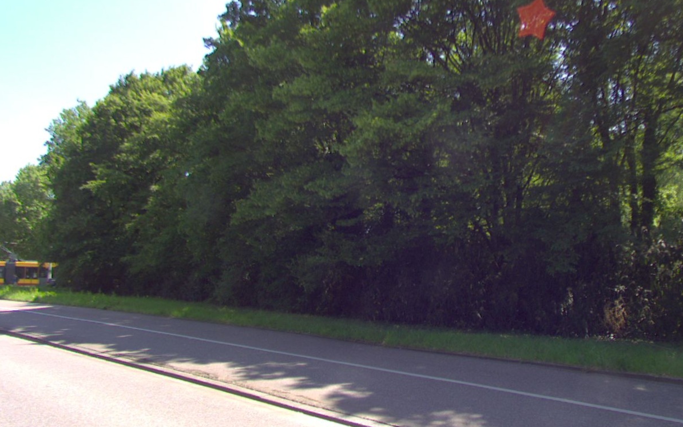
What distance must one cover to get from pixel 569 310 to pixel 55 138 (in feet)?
191

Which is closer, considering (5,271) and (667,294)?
(667,294)

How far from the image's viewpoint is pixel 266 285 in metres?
24.8

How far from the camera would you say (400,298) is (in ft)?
63.5

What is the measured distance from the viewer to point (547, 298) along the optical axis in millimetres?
15885

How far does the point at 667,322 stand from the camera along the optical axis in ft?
44.1

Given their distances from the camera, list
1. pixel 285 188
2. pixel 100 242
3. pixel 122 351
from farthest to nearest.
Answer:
pixel 100 242, pixel 285 188, pixel 122 351

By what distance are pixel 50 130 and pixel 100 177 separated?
27.4 meters

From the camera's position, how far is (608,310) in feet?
47.9

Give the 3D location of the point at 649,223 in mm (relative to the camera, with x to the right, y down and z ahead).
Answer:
(10567, 290, 18525)

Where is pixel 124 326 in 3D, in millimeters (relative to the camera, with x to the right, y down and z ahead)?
(-5821, 3019, 16149)

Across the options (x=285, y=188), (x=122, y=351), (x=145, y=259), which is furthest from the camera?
(x=145, y=259)

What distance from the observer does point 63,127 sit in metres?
59.7

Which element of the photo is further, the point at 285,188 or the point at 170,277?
the point at 170,277

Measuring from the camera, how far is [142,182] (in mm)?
39943

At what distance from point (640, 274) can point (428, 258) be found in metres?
7.36

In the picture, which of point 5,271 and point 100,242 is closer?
point 100,242

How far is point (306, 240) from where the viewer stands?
76.5ft

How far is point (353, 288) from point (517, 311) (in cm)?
757

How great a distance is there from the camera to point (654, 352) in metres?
8.30

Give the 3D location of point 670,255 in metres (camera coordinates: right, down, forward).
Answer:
(8.68, 1.05, 14.13)

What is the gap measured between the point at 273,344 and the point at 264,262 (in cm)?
1128

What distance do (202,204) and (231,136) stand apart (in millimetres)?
4896
